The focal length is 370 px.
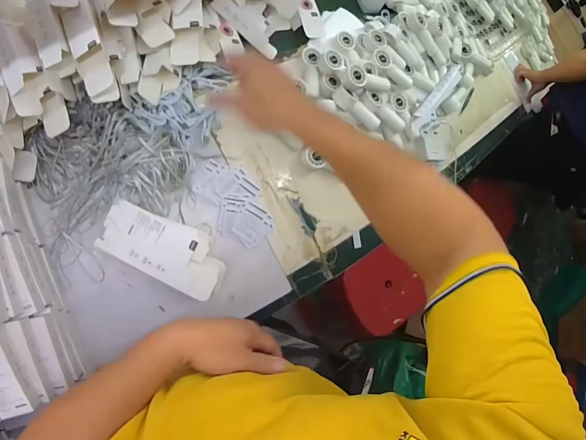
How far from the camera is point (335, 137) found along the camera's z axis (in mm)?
386

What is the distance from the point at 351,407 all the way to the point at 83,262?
51.4 cm

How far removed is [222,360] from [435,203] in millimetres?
269

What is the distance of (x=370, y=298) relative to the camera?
1061 mm

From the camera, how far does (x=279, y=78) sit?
411 mm

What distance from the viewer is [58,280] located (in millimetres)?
551

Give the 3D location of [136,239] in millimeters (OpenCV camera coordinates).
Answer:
(-245, 36, 549)

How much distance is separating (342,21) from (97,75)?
565 mm

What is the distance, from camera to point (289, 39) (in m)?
0.75

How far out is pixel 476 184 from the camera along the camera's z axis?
1.20m

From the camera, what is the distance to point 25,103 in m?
0.42

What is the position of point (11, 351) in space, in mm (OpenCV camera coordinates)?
(-330, 181, 339)

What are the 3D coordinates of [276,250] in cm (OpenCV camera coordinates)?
(-3.0, 5.7, 68.1)

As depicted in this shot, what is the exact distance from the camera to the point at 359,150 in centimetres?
37.4

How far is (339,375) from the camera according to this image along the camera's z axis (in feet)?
1.60
